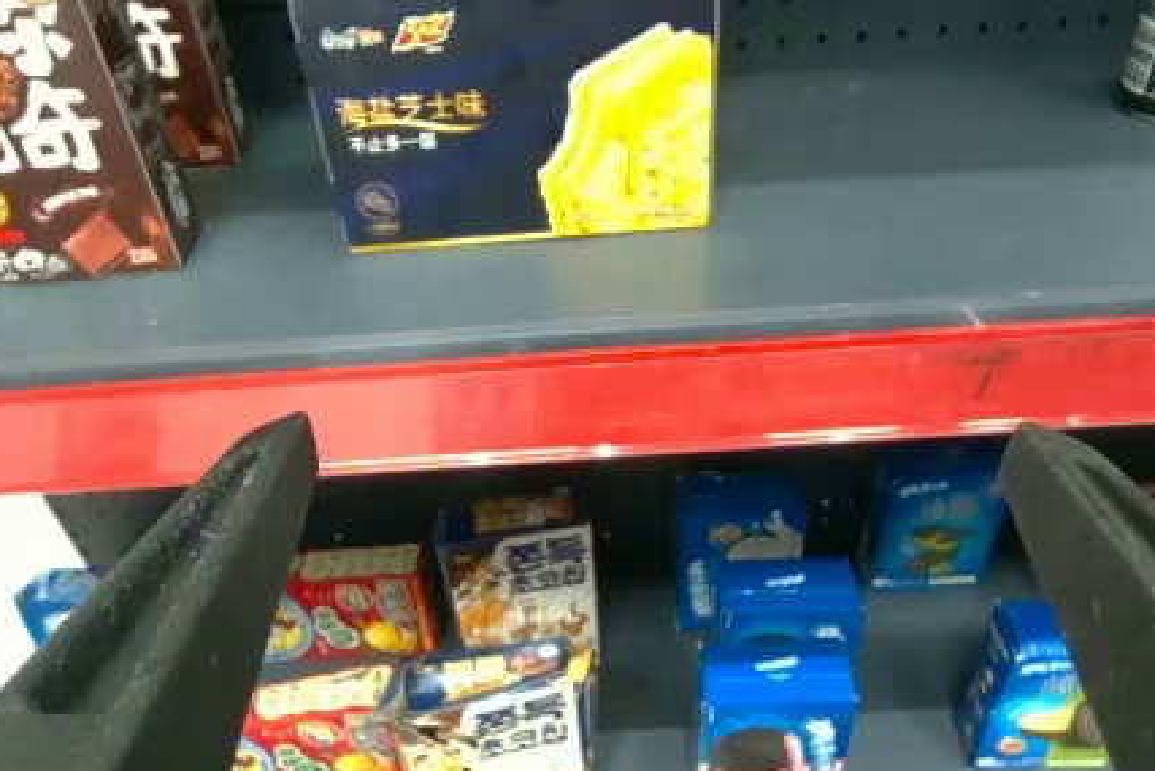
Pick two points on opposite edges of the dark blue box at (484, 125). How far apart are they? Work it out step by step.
Real span ≈ 15.5 cm
Edges: (317, 125), (715, 125)
Apparent span = 715 − 317 = 398 px
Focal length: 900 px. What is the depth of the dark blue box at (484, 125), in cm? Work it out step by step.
Distance from the camera = focal length × real span ÷ apparent span = 900 × 15.5 ÷ 398 = 35.1 cm
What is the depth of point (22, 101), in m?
0.33
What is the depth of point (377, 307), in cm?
34.9
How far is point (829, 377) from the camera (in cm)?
33.1
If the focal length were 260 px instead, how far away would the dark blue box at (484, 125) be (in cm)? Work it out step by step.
Distance from the camera = focal length × real span ÷ apparent span = 260 × 15.5 ÷ 398 = 10.1 cm
